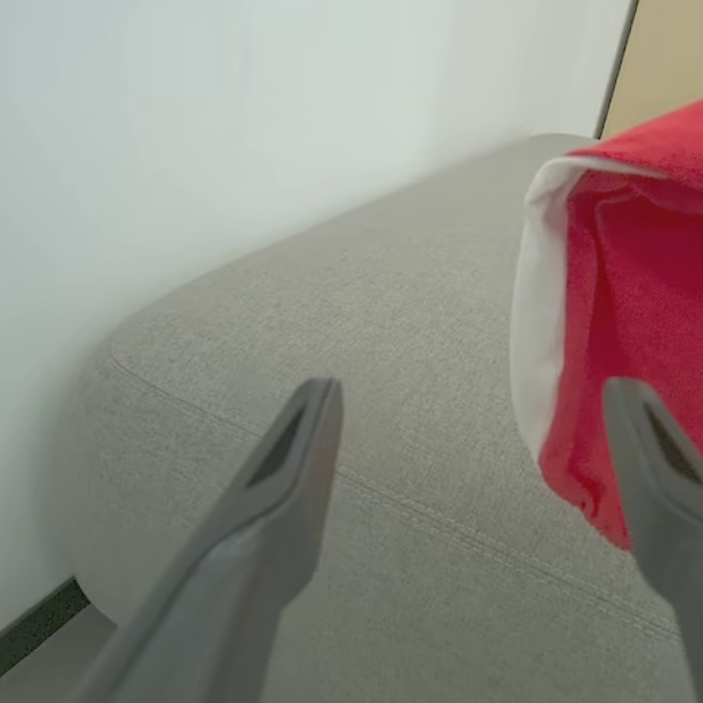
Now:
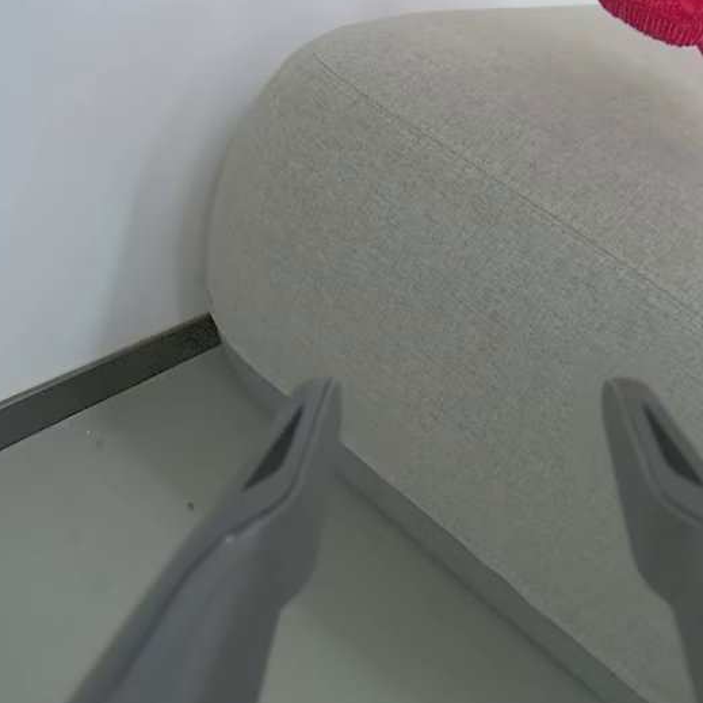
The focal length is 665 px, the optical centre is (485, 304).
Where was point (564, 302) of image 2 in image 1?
[345, 543]
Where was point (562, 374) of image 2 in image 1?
[360, 606]
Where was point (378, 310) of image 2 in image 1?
hidden
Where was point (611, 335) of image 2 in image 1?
[389, 565]
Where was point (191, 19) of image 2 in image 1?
out of view
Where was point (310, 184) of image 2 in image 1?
[121, 471]
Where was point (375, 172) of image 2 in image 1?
[171, 453]
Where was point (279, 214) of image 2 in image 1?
[103, 499]
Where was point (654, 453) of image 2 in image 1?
on the gripper
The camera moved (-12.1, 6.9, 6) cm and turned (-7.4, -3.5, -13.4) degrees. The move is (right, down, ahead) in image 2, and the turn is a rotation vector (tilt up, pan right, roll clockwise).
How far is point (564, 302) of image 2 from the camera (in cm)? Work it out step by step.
Match in image 1: (345, 543)
Lens distortion: small
With the camera's turn undone = (345, 543) rotated by (7.4, 3.5, 13.4) degrees = (351, 416)
Parallax in x = 351 - 564 = -213 px
Pixels from centre = 351 - 485 = -134 px
Depth = (focal length * move right - pixels from centre * move ahead) / parallax = (665 * (-12.1) - (-134) * 6) / (-213) = (-8046.5 - (-804)) / (-213) = -7242.5 / (-213) = 34.0 cm
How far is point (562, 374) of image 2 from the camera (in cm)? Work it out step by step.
Match in image 1: (360, 606)
Lens distortion: small
With the camera's turn undone = (360, 606) rotated by (7.4, 3.5, 13.4) degrees = (353, 476)
Parallax in x = 353 - 562 = -209 px
Pixels from centre = 353 - 485 = -132 px
Depth = (focal length * move right - pixels from centre * move ahead) / parallax = (665 * (-12.1) - (-132) * 6) / (-209) = (-8046.5 - (-792)) / (-209) = -7254.5 / (-209) = 34.7 cm
